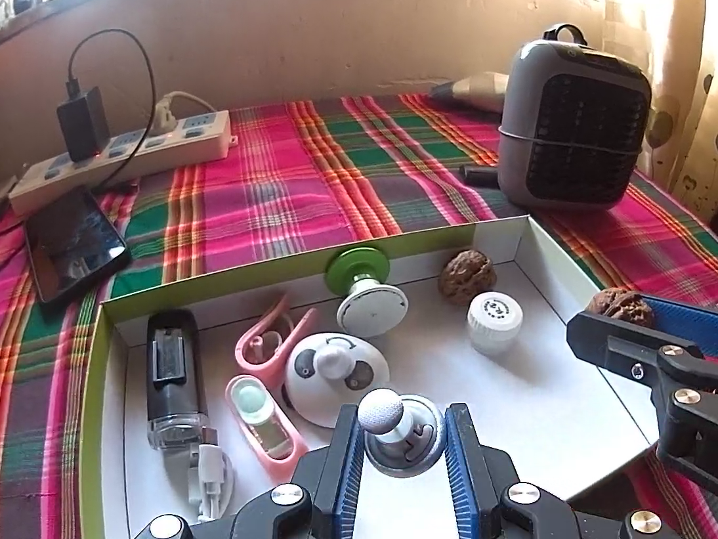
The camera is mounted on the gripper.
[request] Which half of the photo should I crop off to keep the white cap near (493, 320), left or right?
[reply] Left
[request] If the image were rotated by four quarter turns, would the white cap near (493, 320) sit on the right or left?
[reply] Right
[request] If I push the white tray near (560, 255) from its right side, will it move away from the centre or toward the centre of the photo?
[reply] Toward the centre
